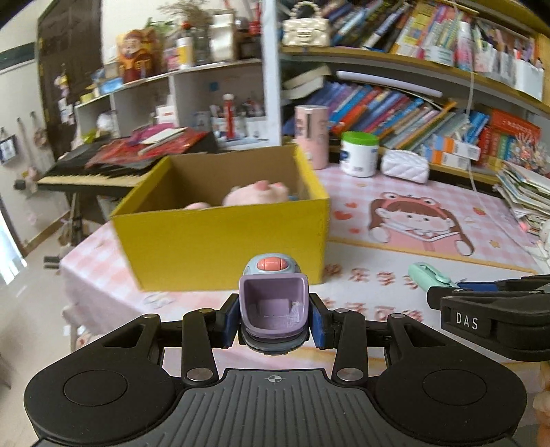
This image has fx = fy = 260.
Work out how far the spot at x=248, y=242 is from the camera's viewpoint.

~26.8 cm.

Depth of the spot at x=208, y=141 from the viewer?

~77.4 cm.

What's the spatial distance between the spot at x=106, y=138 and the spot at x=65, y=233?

~65.9 cm.

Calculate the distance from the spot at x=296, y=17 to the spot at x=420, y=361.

~77.5 cm.

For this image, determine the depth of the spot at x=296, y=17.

~50.6 cm.

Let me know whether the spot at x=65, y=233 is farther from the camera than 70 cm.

Yes.

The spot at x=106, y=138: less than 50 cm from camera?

No.

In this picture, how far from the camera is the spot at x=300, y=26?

~50.4 cm.

